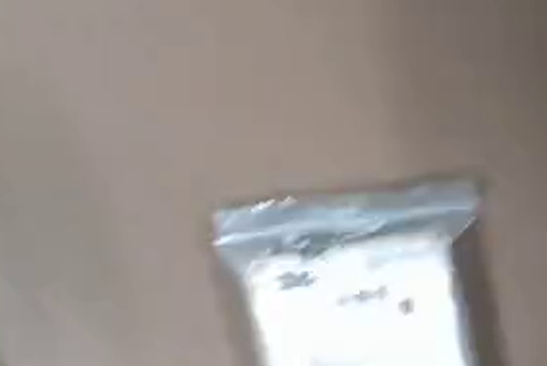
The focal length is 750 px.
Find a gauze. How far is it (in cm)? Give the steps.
Pixel: (370, 341)
Edge pixels: (260, 362), (474, 339)
Size in the image = √((474 − 260)² + (362 − 339)²) = 215 px
Physical size ≈ 8.2 cm
Distance from the camera = focal length × physical size ÷ size in the image = 750 × 8.2 ÷ 215 = 28.6 cm
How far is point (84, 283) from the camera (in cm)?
28.7
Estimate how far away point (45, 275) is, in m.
0.287
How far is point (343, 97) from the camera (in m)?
0.275
